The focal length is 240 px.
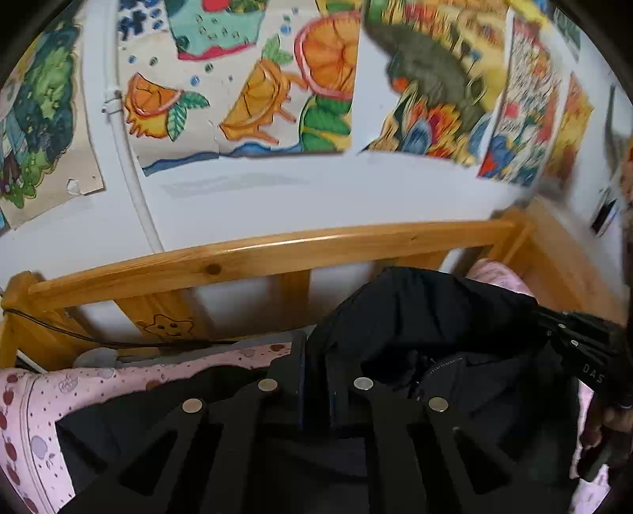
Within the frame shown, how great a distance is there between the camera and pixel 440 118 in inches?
10.05

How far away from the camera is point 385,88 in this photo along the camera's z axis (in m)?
0.217

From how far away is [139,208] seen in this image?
0.818 feet

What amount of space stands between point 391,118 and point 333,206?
0.486 feet

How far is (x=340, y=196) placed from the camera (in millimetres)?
322

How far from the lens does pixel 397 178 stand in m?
0.320

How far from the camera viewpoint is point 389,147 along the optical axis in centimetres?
28.2

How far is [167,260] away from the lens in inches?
9.93

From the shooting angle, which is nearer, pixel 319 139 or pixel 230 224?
pixel 319 139

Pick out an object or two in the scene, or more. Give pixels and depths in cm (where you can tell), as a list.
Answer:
- white pipe [119,138]
- dark cable [79,336]
- wooden bed rail [277,253]: 29.2 cm
- black padded jacket [415,308]: 15.6 cm
- pink apple-print sheet [59,395]

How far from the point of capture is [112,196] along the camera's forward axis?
221mm

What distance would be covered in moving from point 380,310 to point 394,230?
0.653 feet

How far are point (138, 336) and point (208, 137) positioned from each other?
36.3cm

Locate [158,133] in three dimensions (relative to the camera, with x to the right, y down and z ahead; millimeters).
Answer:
(-167, -153, 192)

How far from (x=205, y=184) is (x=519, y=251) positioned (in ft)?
2.046

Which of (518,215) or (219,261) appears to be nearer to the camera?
(219,261)

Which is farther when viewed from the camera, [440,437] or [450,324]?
[450,324]

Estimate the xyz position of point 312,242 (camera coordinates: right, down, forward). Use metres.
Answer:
(0.000, -0.039, 0.293)
